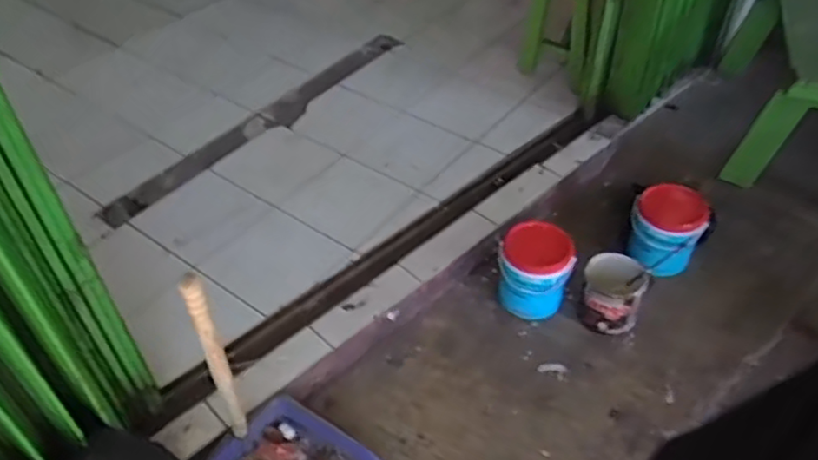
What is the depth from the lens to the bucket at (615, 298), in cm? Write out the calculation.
Edge pixels: (614, 252), (614, 335)
True span across the view ≈ 21.2 cm
Apparent span = 335 − 252 = 83 px
Focal length ≈ 670 px
Depth = focal length × true span / apparent span = 670 × 21.2 / 83 = 171.1 cm
